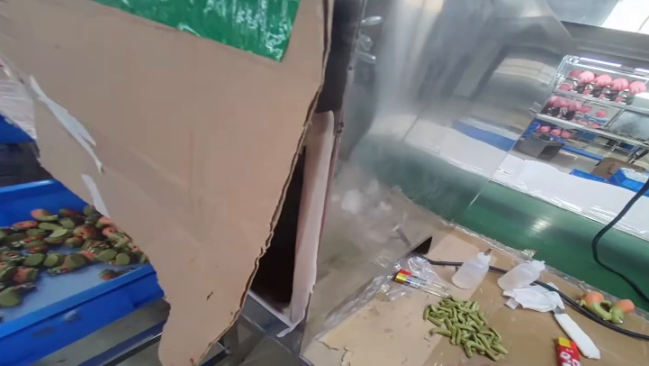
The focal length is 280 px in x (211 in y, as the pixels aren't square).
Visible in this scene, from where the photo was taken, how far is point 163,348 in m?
0.78

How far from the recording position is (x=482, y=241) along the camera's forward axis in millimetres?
501

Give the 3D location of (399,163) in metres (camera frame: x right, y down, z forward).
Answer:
(0.151, -0.052, 0.564)

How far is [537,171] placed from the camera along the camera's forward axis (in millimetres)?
926

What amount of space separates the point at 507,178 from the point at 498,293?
2.136 ft

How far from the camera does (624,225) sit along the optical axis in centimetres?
67.3

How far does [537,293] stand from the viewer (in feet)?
1.18

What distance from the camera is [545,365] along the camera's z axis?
0.874 feet

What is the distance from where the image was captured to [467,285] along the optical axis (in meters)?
0.38

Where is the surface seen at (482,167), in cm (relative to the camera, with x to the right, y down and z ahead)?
(55.0, -7.9, 92.4)

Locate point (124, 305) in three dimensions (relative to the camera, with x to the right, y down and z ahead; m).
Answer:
(-0.327, 0.272, 0.509)

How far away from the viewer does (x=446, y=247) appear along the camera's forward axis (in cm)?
47.6

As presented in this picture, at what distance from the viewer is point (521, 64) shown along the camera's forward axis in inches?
20.10
